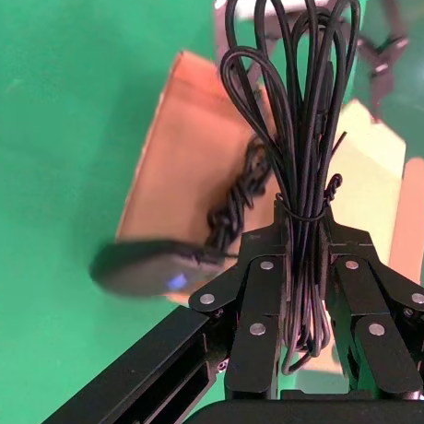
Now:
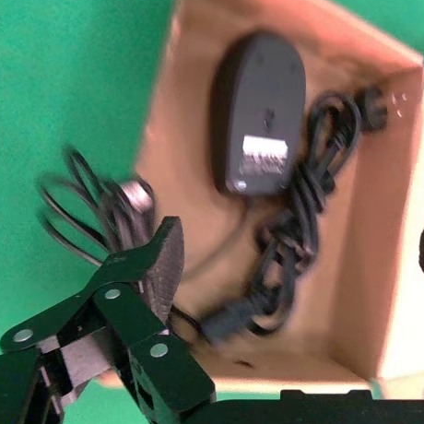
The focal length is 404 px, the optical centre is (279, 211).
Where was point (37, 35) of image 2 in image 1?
[78, 79]
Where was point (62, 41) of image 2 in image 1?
[92, 83]
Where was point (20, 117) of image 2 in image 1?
[64, 124]
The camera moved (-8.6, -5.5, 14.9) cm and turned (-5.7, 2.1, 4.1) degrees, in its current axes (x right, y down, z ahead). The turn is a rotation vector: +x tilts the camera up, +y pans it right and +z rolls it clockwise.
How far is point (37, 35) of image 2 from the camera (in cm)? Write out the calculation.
Same point in image 1: (78, 79)
Lens distortion: small
With the camera's turn undone = (78, 79) rotated by (5.7, -2.1, -4.1) degrees = (40, 46)
Shift in y = 46 - 35 = 11 px
Pixels from centre = 46 - 211 = -165 px
Depth = (focal length * move down - pixels from centre * move ahead) / shift = (404 * (-5.5) - (-165) * 14.9) / 11 = (-2222 - (-2458.5)) / 11 = 236.5 / 11 = 21.5 cm
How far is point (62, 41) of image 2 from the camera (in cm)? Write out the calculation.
Same point in image 1: (92, 83)
Lens distortion: small
With the camera's turn undone = (92, 83) rotated by (5.7, -2.1, -4.1) degrees = (56, 50)
Shift in y = 50 - 41 = 9 px, too small to triangulate
Depth by eye ≈ 23.3 cm
